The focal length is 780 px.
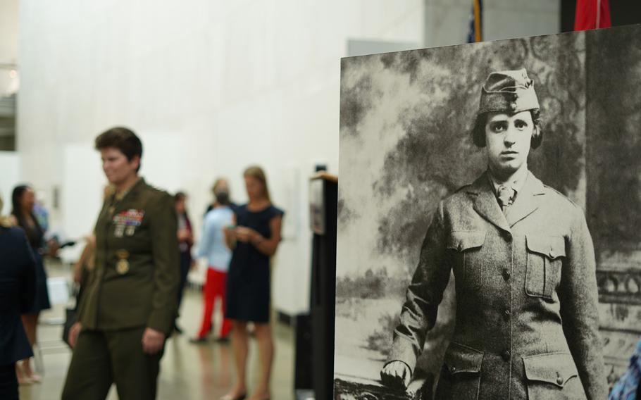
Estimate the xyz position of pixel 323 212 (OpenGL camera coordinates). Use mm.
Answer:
(19, -73, -4637)

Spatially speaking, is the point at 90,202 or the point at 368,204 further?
the point at 90,202

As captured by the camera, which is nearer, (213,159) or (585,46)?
(585,46)

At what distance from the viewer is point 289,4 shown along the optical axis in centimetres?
1222

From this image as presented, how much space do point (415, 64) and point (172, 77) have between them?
15611 millimetres

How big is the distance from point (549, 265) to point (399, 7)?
6804 millimetres

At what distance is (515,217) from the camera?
2.38 m

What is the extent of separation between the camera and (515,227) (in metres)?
2.38

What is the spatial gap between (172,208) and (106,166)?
1.32ft

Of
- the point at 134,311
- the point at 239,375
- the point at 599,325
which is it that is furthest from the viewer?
the point at 239,375

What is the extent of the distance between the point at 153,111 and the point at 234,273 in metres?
12.7

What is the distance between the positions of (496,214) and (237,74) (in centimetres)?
1232

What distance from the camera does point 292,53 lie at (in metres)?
12.1

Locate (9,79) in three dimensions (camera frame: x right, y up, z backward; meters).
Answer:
(-4.78, 1.85, -12.05)

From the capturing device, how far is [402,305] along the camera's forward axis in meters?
2.60

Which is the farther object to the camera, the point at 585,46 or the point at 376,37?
the point at 376,37

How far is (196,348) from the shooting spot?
9.43m

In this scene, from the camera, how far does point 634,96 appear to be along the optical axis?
7.21 ft

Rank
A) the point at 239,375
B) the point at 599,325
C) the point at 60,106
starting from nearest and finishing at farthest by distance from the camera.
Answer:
1. the point at 599,325
2. the point at 239,375
3. the point at 60,106

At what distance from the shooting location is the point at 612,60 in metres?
2.23

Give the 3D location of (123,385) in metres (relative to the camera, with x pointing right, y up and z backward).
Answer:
(-1.00, -0.95, -4.00)

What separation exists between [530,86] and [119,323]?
2505 millimetres

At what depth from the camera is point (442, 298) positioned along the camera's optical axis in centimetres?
250
